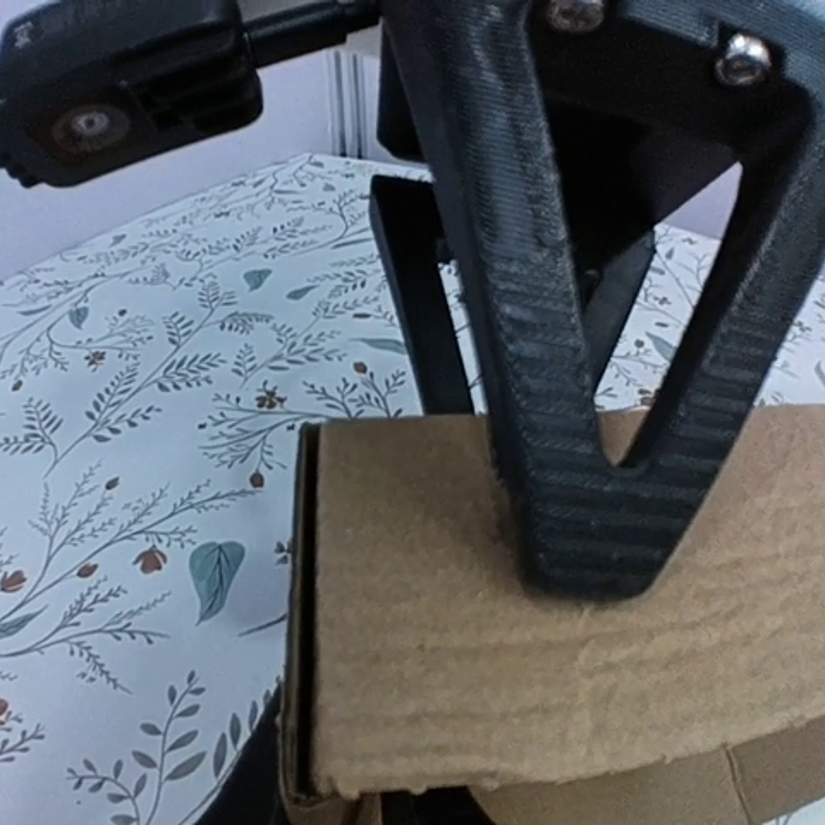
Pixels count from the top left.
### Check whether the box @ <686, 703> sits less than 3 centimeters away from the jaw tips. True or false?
False.

